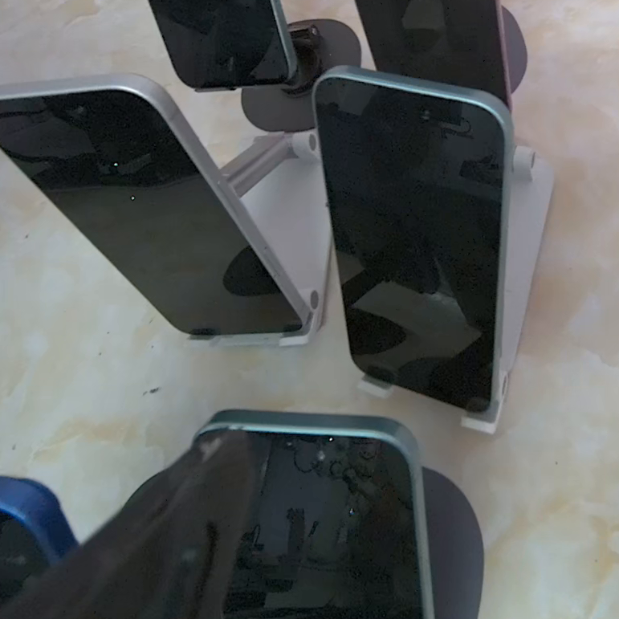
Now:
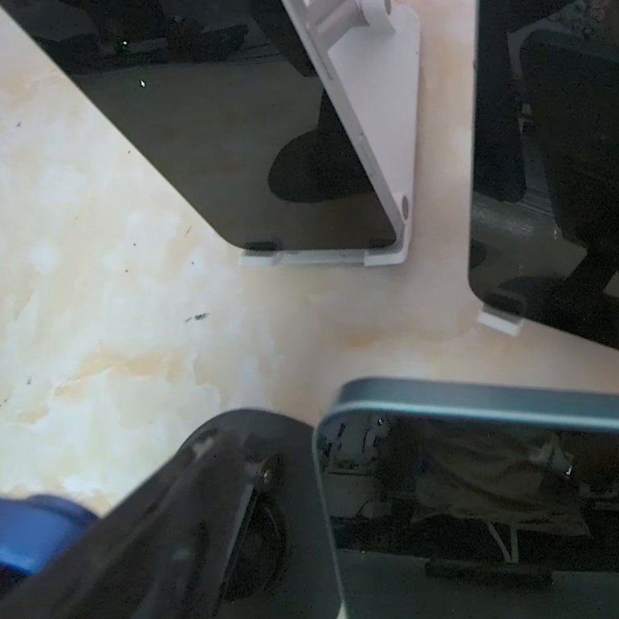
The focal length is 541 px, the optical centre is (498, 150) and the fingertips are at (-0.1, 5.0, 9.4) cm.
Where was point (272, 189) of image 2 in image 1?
[225, 285]
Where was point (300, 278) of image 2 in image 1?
[234, 358]
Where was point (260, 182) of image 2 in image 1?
[216, 279]
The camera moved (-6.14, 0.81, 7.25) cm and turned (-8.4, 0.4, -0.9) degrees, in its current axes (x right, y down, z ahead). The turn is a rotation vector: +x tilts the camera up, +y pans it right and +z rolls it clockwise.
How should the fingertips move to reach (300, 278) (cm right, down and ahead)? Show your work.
In image 1: (234, 358)
Lens distortion: small
Without the rotation = (234, 358) rotated by (8.4, -0.4, 0.9) degrees = (238, 268)
Shift in x = 238 - 300 = -62 px
Pixels from centre = 238 - 498 = -260 px
Depth = (focal length * move right - pixels from centre * move ahead) / shift = (541 * (-6.14) - (-260) * 7.25) / (-62) = (-3321.74 - (-1885)) / (-62) = -1436.74 / (-62) = 23.2 cm
Right of the camera: about -8.5 cm
Down from the camera: about 5.2 cm
From the fingertips = (right, down, depth) - fingertips = (-8.5, 5.2, 23.2) - (-0.1, 5.0, 9.4) = (-8.4, 0.2, 13.8) cm
Would closing now pinch that exact spot? no
